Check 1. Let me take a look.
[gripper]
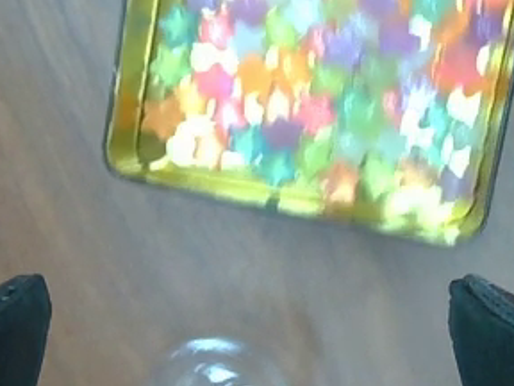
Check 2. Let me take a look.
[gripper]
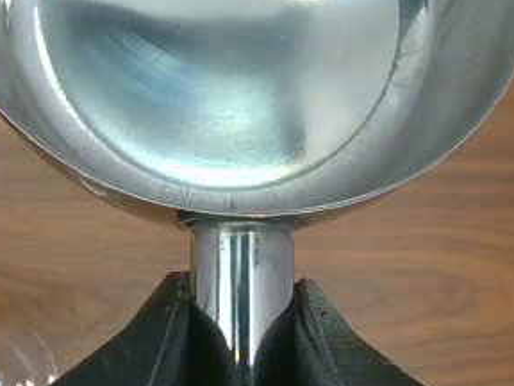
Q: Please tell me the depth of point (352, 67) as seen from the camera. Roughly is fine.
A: approximately 14 cm
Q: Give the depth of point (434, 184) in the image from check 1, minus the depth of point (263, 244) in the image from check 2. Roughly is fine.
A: 21 cm
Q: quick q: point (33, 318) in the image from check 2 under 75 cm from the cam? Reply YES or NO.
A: YES
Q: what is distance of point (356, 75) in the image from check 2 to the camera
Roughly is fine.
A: approximately 14 cm
